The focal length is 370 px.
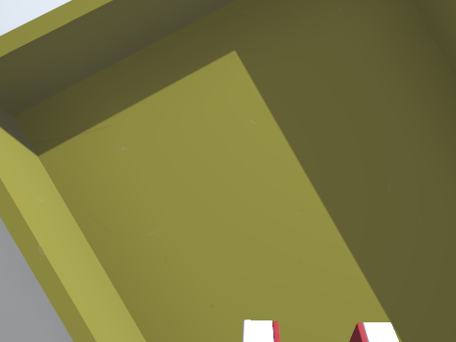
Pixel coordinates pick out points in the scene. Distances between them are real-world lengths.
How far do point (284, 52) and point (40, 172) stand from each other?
0.13 m

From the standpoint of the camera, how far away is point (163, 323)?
0.17 meters

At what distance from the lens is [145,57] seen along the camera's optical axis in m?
0.18

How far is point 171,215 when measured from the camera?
176 millimetres

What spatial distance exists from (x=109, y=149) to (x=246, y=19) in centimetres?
9.3

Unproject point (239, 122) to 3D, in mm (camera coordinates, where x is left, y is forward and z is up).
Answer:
(-6, 182, 23)

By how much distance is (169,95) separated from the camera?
0.590ft

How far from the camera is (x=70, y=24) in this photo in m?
0.13

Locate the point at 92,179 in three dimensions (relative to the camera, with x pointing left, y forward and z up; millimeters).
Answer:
(64, 173, -4)

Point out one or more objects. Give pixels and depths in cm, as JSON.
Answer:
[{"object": "bin", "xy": [267, 171], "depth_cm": 18.2}]

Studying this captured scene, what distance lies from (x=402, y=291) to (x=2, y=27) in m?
0.23

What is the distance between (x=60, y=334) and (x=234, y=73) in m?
0.15

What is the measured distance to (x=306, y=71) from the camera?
18.8 cm

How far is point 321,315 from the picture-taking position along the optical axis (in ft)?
0.59

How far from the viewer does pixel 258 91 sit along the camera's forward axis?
7.27 inches
